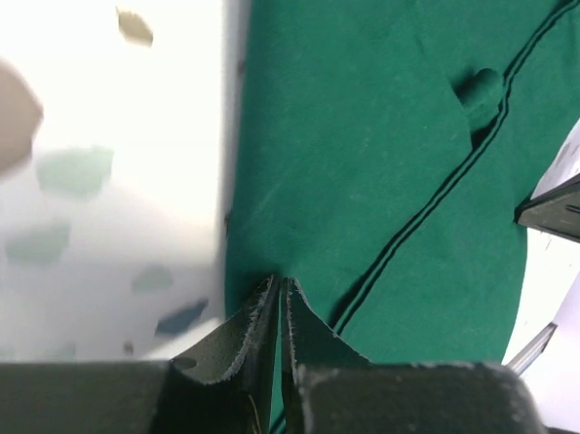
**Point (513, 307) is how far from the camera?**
0.373 m.

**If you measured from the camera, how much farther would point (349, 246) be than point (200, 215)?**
0.048 m.

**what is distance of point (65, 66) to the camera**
0.083 m.

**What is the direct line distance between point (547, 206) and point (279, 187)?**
0.259 m.

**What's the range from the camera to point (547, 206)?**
0.288 m.

